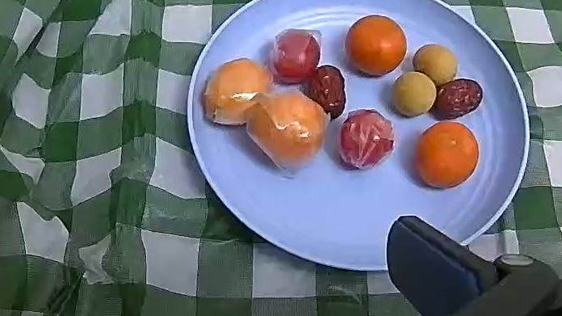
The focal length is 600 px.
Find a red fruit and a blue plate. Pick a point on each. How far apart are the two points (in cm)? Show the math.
Red fruit: at (364, 135), depth ≈ 31.2 cm
Blue plate: at (328, 212), depth ≈ 31.3 cm
Difference across the image ≈ 4.6 cm
Depth difference = 31.3 − 31.2 = 0.1 cm
Straight-line distance = √(difference across the image² + depth difference²) = √(4.6² + 0.1²) = 4.6 cm
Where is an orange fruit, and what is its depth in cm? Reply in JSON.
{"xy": [445, 149], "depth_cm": 30.3}
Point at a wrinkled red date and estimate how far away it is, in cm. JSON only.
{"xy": [324, 87], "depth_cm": 34.4}
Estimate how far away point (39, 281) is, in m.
0.266
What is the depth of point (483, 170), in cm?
31.0
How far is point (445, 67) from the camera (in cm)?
34.3
